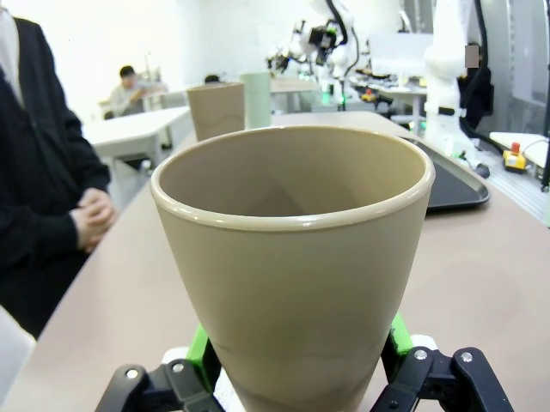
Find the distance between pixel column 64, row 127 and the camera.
56.2 centimeters
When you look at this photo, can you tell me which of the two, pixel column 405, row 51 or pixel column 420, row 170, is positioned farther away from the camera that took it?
Pixel column 405, row 51
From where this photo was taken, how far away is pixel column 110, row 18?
304.0 centimeters
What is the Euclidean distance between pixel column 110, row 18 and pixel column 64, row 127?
373.2 centimeters
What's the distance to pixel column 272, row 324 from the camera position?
7.4 centimeters
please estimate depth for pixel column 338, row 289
6.9 centimeters
